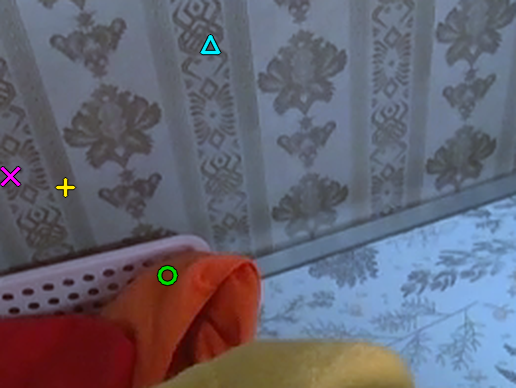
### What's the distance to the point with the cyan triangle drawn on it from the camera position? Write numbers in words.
five hundred sixteen millimetres

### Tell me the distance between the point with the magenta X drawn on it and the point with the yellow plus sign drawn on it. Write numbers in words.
forty-one millimetres

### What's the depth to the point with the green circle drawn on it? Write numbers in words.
four hundred eighty-six millimetres

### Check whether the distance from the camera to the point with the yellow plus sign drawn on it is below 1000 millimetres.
yes

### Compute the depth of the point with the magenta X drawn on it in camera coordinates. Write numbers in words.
five hundred thirty-three millimetres

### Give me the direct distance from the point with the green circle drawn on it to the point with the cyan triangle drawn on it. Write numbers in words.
one hundred fifty-seven millimetres

